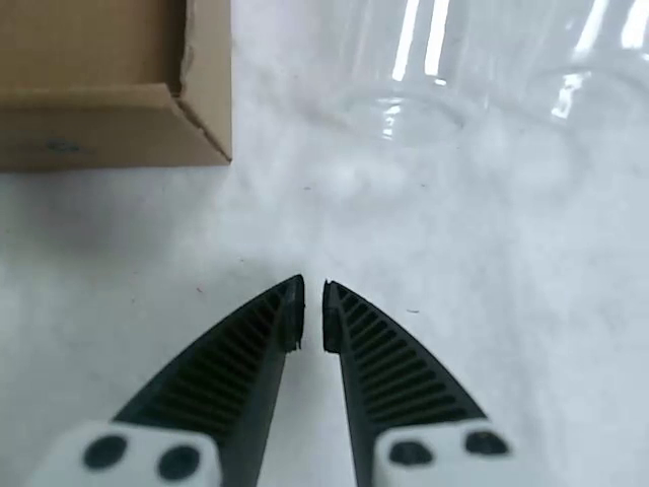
greater camera distance (the point at (420, 421), the point at (550, 172)): the point at (550, 172)
the point at (307, 165) distance to camera: 19.3 cm
the point at (159, 238) range from camera: 18.7 cm
the point at (377, 379) depth: 9.8 cm
range the point at (377, 379) to the point at (420, 421): 1.5 cm
estimated depth of the point at (370, 65): 20.0 cm
viewer distance to the point at (266, 218): 18.9 cm
